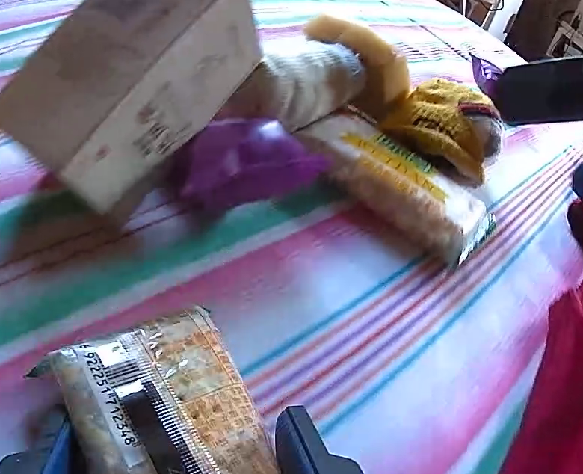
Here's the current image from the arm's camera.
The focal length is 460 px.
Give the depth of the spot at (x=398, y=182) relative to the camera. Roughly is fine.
22 cm
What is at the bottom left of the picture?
A clear-wrapped snack packet with a barcode
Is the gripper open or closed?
The gripper looks open, with its jaws apart around the packet.
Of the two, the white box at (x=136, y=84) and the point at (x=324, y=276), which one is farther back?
the point at (x=324, y=276)
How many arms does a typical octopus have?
Eight
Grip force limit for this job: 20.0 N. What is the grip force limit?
The grip force limit is 20.0 N.
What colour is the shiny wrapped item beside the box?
Purple
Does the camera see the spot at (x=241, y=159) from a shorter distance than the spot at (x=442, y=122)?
yes
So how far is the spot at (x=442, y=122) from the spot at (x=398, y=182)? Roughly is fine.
6 cm
